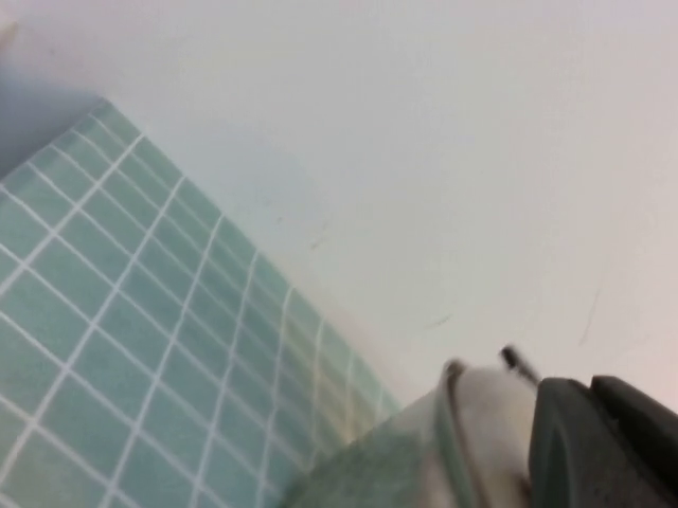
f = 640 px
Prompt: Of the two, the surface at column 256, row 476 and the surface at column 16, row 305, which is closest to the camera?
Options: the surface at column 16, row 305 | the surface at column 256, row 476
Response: the surface at column 16, row 305

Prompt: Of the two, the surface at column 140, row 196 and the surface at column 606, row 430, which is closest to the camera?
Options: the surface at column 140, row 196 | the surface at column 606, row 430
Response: the surface at column 606, row 430

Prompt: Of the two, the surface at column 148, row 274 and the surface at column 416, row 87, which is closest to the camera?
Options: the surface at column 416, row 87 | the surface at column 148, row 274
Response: the surface at column 148, row 274

